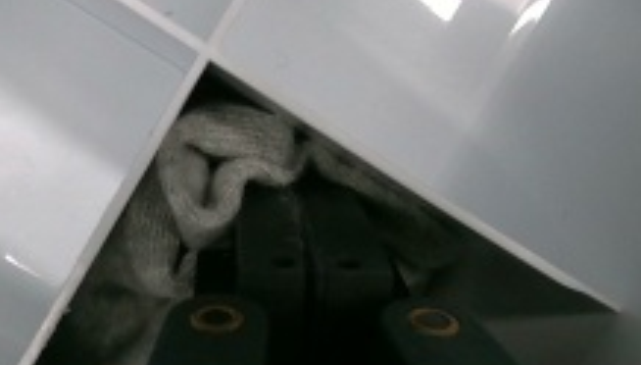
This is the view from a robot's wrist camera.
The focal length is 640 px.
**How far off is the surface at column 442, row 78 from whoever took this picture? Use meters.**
Roughly 0.131 meters.

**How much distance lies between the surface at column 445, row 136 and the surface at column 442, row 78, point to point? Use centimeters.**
I'd say 1.2 centimeters.

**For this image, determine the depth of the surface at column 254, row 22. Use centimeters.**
About 12.1 centimeters.

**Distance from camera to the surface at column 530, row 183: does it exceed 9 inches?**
no

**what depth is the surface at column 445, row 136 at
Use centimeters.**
Roughly 13.2 centimeters.

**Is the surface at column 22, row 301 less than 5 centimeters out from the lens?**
no

